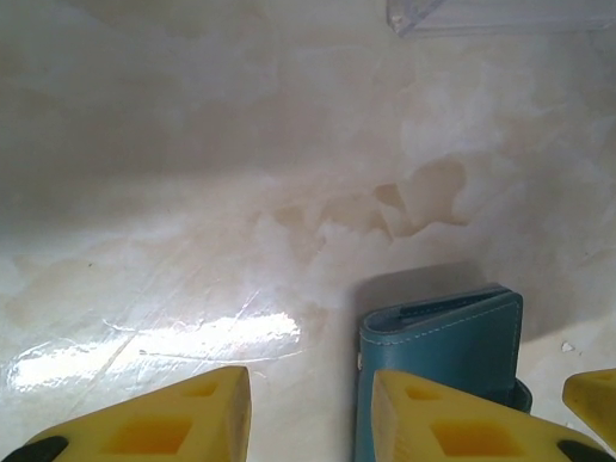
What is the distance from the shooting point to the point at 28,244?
0.383 ft

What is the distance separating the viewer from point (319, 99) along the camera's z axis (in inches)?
5.51

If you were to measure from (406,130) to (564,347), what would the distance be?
0.497 feet

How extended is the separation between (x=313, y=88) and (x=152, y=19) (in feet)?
0.157

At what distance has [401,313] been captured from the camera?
171 mm

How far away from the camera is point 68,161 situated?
0.379 ft

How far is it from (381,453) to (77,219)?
0.091m

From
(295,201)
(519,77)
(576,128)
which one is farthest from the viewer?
(576,128)

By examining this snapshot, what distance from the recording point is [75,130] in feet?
0.375

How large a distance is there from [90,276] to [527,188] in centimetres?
16.3

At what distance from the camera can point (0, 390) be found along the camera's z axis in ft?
0.405

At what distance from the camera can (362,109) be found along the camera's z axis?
0.483 feet

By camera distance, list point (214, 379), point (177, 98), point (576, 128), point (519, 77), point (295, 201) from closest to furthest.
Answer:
point (214, 379) → point (177, 98) → point (295, 201) → point (519, 77) → point (576, 128)

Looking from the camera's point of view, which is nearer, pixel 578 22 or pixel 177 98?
pixel 177 98

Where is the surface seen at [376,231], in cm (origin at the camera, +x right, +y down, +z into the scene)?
(2.4, 0.0, 16.3)

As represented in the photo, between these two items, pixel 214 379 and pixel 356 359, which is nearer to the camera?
pixel 214 379

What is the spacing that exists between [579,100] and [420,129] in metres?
0.081

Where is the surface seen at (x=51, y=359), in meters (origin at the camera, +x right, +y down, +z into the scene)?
(-0.069, 0.035, 0.127)

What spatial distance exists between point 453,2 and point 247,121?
0.263 ft

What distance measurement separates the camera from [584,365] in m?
0.245

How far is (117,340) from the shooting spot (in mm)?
134

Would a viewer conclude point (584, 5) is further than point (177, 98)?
Yes

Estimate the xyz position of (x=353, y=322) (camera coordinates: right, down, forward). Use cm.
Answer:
(1.6, 3.3, 16.9)
